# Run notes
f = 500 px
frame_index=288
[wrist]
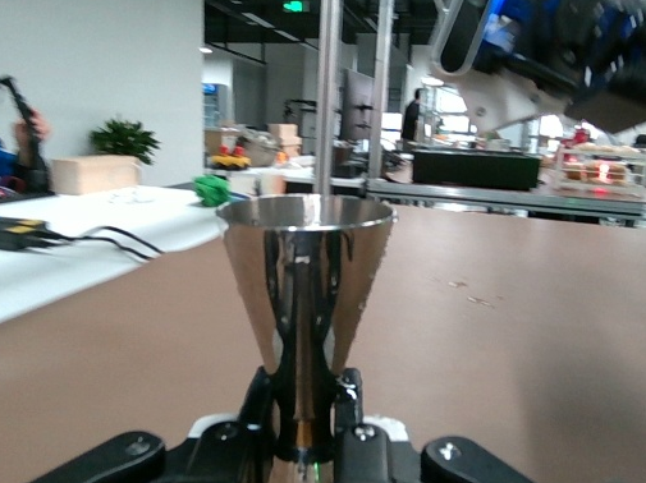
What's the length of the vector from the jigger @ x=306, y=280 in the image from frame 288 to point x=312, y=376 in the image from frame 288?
30 mm
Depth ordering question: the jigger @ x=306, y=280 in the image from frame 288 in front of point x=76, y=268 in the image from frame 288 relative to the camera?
yep
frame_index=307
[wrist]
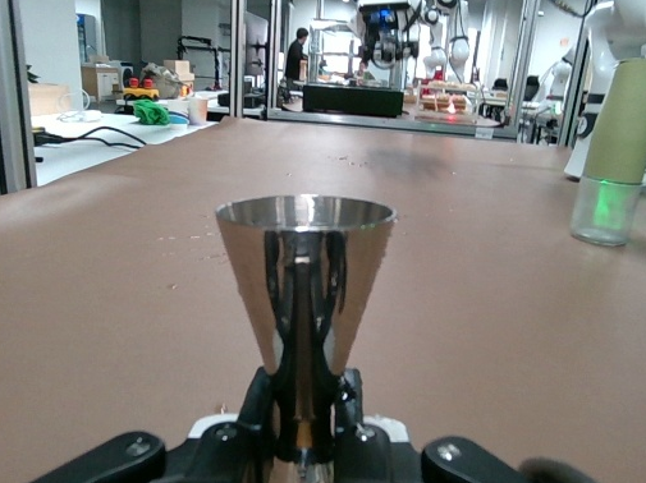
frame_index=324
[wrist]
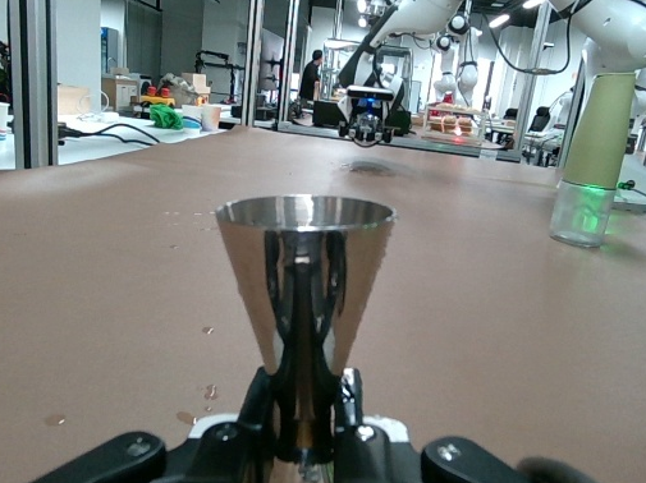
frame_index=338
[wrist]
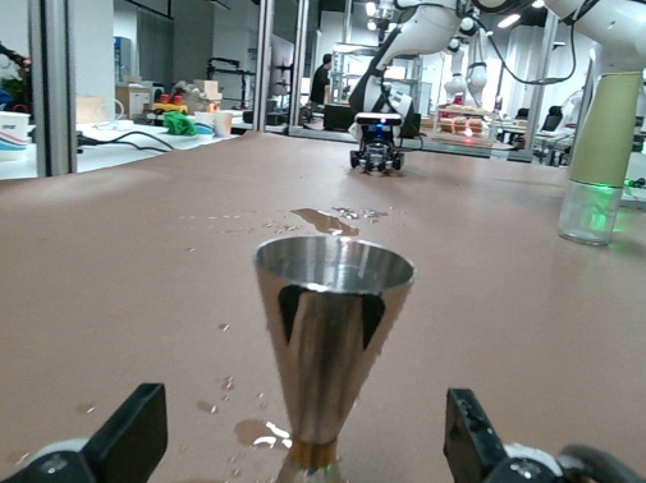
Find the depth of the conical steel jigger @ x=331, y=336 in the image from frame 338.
142 mm
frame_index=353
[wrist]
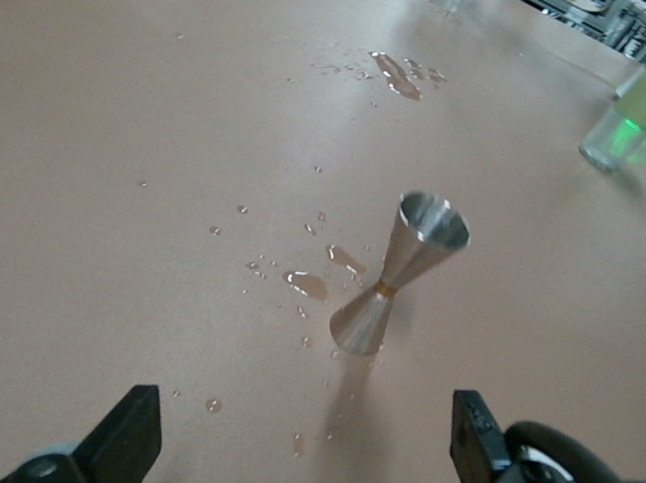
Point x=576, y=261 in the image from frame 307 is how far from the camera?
573 mm
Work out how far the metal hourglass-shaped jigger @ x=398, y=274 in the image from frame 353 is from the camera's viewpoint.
317 mm
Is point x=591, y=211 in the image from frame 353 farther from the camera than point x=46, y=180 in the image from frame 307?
nope
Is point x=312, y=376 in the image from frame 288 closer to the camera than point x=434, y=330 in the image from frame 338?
yep
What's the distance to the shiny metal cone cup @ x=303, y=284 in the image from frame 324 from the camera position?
112 mm
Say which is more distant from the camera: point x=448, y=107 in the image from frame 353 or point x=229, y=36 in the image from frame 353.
point x=448, y=107 in the image from frame 353
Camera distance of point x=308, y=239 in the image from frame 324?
108 mm
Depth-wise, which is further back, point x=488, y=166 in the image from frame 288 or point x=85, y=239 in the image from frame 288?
point x=488, y=166 in the image from frame 288
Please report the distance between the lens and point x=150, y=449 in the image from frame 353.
147 mm
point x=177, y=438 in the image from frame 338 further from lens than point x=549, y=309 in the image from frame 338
nope
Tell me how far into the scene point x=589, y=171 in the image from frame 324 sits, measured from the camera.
658 mm
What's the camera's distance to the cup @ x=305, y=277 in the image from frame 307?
108 mm
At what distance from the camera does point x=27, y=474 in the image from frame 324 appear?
205 mm
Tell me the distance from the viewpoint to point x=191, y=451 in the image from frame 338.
232 mm
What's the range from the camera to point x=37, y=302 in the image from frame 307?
395 mm
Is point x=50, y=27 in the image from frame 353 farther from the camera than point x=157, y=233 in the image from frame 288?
nope
